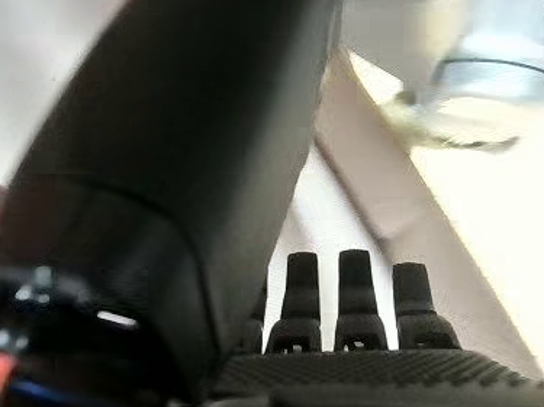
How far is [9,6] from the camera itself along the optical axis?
0.414m

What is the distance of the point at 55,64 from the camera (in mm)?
407

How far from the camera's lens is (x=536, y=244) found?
21.07 inches

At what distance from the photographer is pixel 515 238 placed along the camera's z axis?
0.545 metres
